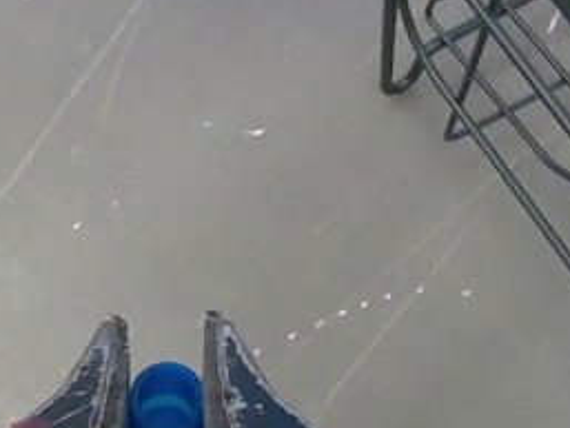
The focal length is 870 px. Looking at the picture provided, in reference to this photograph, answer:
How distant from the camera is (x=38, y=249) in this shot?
0.322 meters

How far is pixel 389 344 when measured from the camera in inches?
12.13

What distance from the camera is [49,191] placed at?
1.084ft

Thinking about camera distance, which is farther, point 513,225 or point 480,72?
point 480,72

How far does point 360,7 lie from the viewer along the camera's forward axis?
35.8cm

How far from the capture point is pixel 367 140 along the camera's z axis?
0.336 meters

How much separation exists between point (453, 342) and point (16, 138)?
0.184 metres

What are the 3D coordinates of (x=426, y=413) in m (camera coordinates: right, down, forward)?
(0.047, 0.068, 0.300)

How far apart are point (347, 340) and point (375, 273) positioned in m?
0.027

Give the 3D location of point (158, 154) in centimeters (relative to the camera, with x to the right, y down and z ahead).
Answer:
(-4.9, -2.3, 33.6)

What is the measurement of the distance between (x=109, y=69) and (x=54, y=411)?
0.875 feet

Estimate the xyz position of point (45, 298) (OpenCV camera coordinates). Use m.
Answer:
(-0.089, 0.031, 0.315)

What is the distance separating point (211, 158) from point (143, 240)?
0.042m

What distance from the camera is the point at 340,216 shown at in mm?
326

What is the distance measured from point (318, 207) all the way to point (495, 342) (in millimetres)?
79

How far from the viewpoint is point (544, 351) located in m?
0.307

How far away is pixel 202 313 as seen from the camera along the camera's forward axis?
1.026 ft

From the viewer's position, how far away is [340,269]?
318mm

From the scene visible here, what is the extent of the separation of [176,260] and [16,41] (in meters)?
0.120
